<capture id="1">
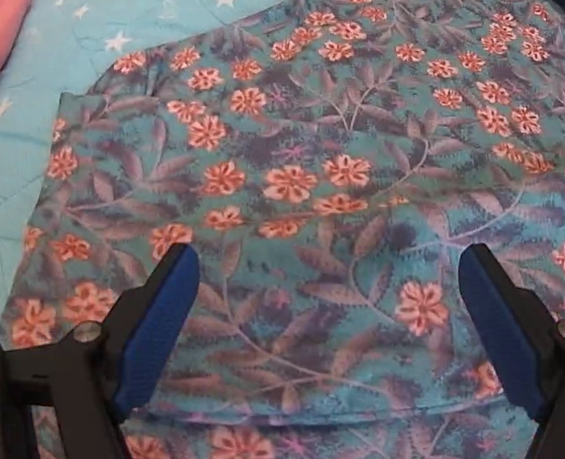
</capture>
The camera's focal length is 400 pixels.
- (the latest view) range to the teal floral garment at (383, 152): 0.16 metres
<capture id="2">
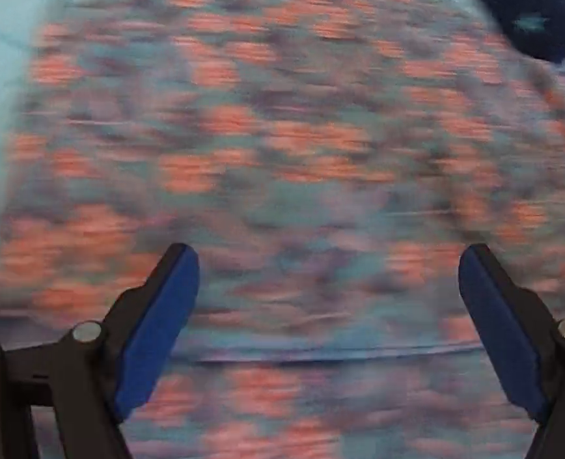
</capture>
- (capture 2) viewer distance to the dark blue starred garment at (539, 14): 0.27 metres
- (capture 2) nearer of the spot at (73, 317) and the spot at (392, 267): The spot at (73, 317)
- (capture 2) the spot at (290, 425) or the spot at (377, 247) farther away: The spot at (377, 247)
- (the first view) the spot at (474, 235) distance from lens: 0.14 metres
